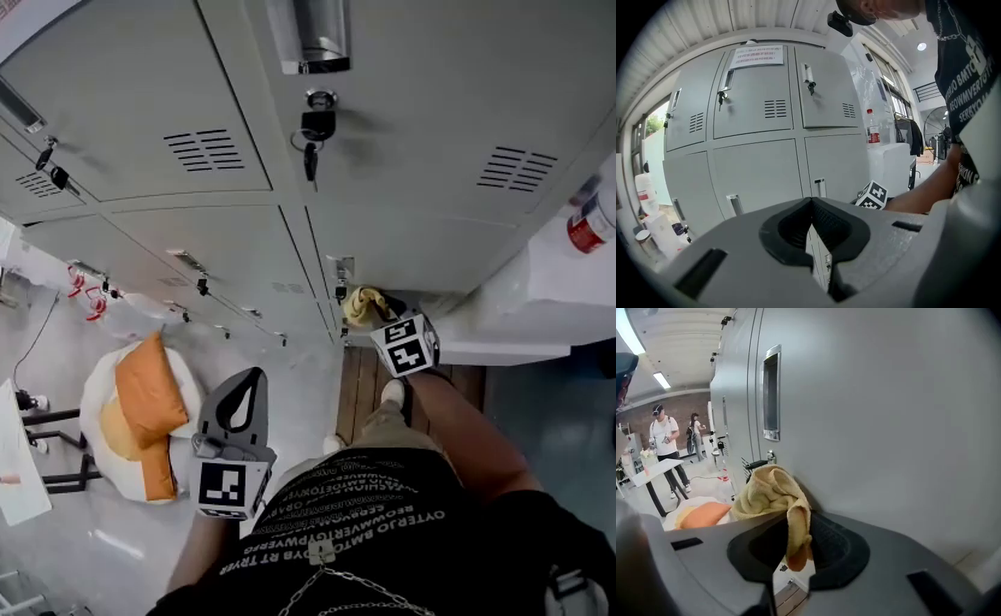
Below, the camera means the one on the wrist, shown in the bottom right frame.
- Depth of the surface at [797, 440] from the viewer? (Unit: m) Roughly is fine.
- 0.10 metres
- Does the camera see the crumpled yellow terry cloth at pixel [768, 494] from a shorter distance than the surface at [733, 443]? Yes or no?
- Yes
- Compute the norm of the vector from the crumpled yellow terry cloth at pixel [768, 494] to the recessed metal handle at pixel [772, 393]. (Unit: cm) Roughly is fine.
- 11 centimetres
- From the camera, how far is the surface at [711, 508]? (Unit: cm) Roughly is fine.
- 88 centimetres
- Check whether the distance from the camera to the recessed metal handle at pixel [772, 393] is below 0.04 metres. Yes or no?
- No
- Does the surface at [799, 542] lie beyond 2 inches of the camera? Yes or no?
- Yes
